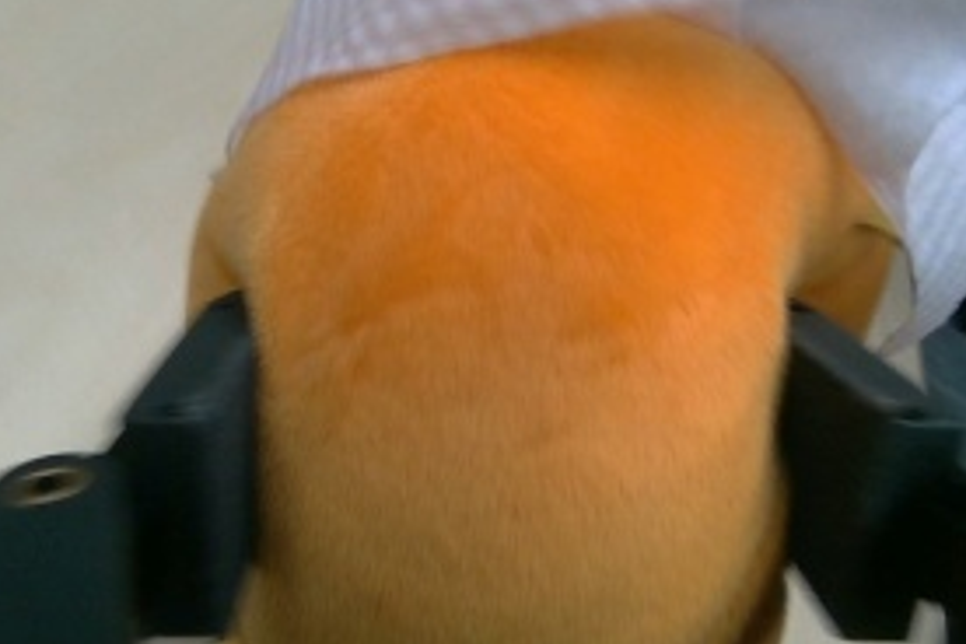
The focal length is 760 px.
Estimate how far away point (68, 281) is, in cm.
19.6
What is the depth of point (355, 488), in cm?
7.3
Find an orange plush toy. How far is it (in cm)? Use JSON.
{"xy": [533, 204], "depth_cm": 7.5}
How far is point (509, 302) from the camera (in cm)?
7.3
